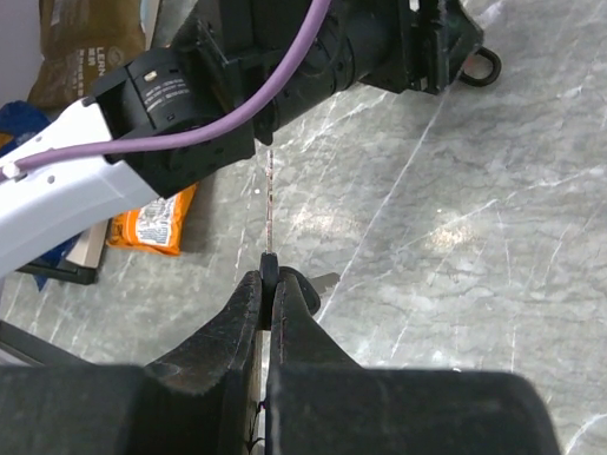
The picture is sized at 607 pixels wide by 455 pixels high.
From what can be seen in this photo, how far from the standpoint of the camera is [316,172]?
0.478m

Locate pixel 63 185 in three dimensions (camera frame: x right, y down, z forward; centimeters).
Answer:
(-13.7, -2.4, 25.9)

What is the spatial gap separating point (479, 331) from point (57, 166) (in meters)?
0.326

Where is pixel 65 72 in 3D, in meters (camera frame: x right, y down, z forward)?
(-0.355, -0.231, 0.672)

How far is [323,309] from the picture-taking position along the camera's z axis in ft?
1.475

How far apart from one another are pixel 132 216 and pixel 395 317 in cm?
33.9

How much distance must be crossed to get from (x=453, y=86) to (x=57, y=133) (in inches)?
12.80

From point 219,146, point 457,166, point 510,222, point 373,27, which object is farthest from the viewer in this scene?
point 457,166

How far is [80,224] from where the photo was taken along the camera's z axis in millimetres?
288

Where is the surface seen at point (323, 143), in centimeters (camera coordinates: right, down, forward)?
(2.0, -8.7, 48.0)

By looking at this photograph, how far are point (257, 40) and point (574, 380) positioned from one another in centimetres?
31.6

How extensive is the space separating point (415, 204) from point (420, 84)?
114 mm

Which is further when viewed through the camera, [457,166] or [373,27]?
[457,166]

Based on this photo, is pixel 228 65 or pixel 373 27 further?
pixel 373 27

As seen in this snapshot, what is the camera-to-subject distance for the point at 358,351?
0.425m

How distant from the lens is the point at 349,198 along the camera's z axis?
454 mm

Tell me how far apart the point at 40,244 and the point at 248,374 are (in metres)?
0.263

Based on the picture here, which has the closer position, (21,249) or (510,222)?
(21,249)

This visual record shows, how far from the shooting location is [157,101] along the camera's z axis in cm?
25.8

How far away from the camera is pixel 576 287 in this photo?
345mm

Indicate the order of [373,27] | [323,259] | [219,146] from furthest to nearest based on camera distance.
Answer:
[323,259], [373,27], [219,146]

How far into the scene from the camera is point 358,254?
0.440 m

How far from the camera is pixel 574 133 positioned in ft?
1.184
